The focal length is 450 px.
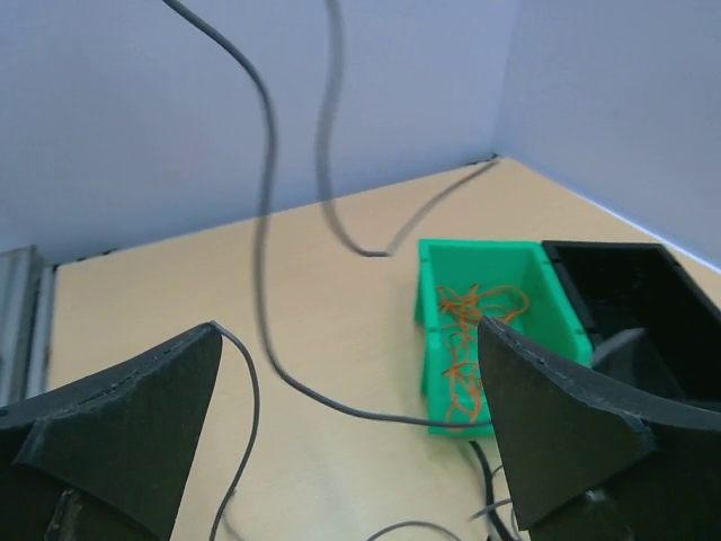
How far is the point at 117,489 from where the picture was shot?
0.287ft

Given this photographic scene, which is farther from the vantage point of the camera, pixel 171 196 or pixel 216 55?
pixel 171 196

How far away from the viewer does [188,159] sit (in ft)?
1.926

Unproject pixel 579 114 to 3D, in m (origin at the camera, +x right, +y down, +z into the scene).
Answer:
(0.314, -0.231, 0.639)

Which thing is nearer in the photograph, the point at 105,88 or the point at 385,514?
the point at 385,514

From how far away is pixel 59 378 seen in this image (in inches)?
15.94

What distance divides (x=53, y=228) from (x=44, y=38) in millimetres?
222

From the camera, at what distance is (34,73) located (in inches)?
18.42

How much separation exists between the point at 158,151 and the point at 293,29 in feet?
0.756

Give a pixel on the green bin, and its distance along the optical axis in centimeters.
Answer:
[484,259], 43.7 centimeters

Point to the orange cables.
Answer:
(466, 338)

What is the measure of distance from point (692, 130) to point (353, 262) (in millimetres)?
425

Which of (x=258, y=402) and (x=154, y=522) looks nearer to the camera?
(x=154, y=522)

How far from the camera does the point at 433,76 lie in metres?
0.680

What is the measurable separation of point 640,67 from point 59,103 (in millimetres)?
687

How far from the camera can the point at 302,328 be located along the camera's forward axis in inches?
17.87

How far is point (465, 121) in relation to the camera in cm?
75.7

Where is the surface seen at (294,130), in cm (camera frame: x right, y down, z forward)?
(-9.7, -20.3, 63.0)

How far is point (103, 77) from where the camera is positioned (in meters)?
0.496
